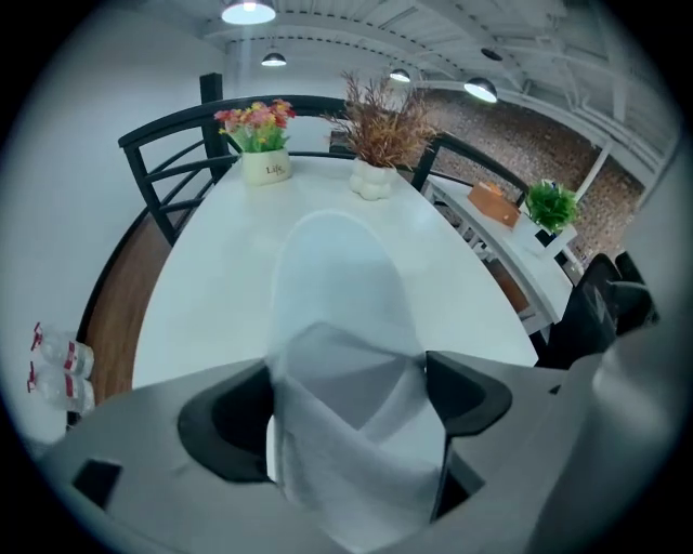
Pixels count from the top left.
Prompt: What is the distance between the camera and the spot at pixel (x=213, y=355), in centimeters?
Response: Roughly 13.9 centimeters

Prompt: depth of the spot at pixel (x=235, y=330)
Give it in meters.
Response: Roughly 0.161 meters

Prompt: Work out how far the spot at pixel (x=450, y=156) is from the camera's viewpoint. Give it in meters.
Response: Roughly 3.478 meters

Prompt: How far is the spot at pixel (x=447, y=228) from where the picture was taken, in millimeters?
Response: Roughly 381 millimeters

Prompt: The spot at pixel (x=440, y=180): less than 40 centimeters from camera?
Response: No

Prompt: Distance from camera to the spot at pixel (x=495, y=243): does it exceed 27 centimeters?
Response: Yes

